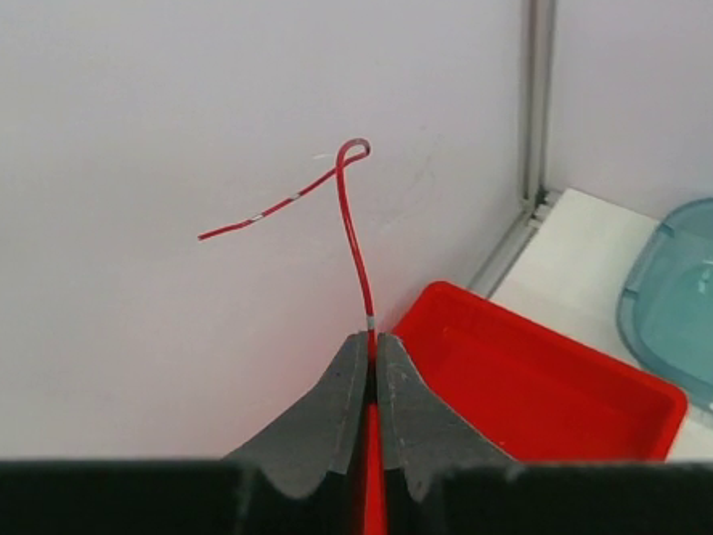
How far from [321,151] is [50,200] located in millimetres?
216

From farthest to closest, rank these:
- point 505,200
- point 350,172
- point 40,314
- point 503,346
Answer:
point 505,200 → point 503,346 → point 350,172 → point 40,314

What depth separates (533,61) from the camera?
2.318ft

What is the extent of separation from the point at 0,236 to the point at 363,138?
29.5 cm

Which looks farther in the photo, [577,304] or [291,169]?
[577,304]

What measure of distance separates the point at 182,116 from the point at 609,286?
56.8 cm

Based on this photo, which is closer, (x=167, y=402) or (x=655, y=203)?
(x=167, y=402)

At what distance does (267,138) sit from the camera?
44.0 cm

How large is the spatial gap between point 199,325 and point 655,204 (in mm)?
598

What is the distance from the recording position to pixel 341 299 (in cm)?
60.5

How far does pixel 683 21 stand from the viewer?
1.923 ft

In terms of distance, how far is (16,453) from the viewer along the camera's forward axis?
376 mm

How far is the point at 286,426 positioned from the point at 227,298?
1.285 feet

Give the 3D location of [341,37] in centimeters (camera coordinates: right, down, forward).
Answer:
(-1.1, -16.6, 45.6)

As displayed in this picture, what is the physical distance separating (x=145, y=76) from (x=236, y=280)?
17.3cm

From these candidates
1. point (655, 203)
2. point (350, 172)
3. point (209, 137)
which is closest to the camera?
point (209, 137)

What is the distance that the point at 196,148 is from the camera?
39.4cm

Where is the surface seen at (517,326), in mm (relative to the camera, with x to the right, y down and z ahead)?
(173, 63, 667)

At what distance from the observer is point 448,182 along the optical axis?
0.687m

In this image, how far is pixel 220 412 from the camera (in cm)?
52.3

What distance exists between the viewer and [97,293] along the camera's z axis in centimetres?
37.7

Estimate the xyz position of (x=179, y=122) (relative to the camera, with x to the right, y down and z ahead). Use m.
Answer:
(-0.104, -0.085, 0.375)

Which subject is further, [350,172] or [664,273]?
[664,273]
